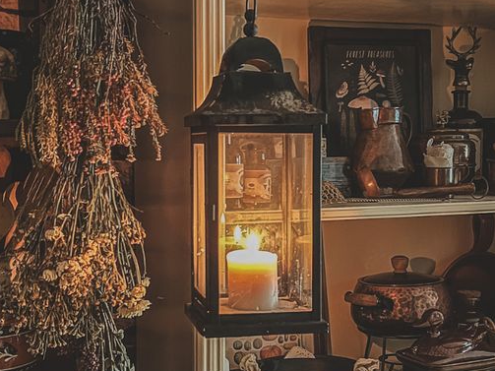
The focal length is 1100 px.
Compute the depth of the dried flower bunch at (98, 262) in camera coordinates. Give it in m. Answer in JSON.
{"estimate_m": 1.42}
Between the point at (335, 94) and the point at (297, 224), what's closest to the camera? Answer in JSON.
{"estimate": "point at (297, 224)"}
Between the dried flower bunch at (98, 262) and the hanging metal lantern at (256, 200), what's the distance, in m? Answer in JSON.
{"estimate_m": 0.22}
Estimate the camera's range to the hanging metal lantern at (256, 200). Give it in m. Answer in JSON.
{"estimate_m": 1.42}
